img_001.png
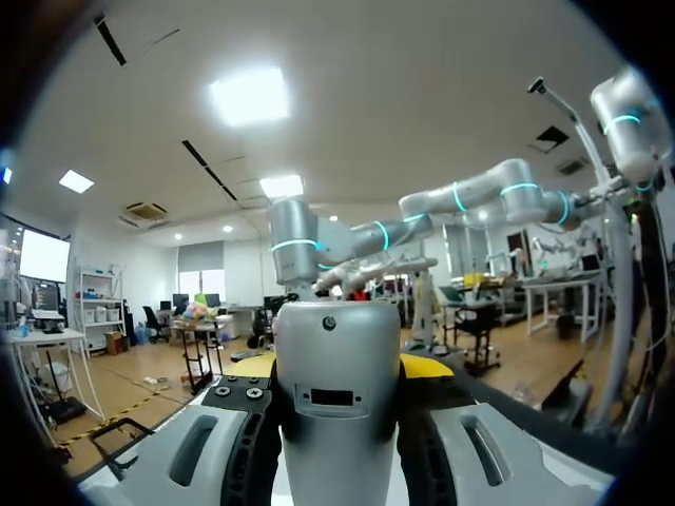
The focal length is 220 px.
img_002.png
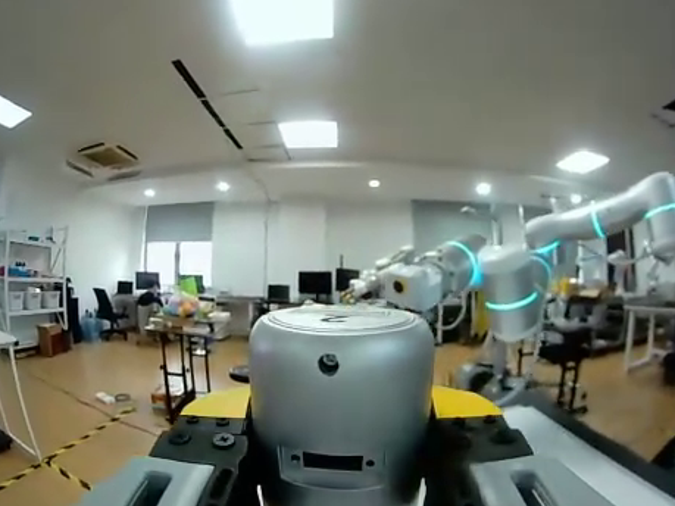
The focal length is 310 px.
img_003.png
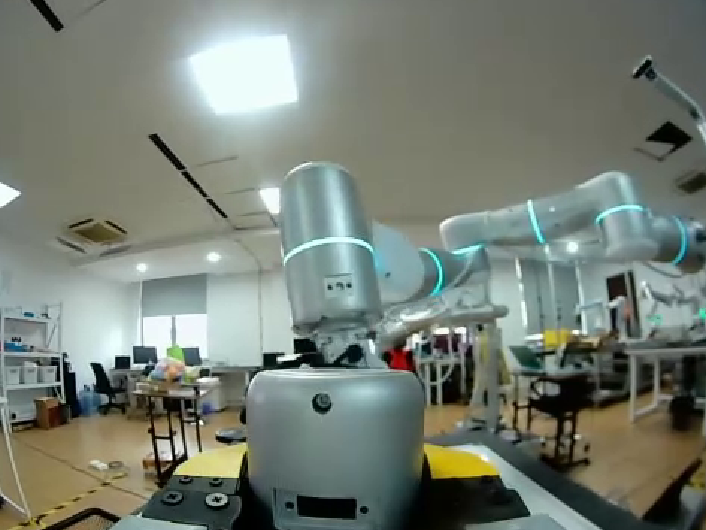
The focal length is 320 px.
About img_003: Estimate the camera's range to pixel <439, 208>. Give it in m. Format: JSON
{"answer_m": 3.78}
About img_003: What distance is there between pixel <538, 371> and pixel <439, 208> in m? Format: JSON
{"answer_m": 2.36}
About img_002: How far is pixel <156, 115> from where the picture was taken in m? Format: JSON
{"answer_m": 2.45}
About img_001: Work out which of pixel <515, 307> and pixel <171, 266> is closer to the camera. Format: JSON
{"answer": "pixel <515, 307>"}
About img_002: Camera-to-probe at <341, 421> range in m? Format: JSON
{"answer_m": 0.07}
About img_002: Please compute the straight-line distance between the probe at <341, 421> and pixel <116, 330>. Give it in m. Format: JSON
{"answer_m": 5.55}
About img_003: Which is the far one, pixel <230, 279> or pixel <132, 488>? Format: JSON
{"answer": "pixel <230, 279>"}
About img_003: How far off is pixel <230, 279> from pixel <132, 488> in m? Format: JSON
{"answer_m": 3.77}
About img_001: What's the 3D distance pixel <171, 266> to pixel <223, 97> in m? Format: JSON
{"answer_m": 4.89}
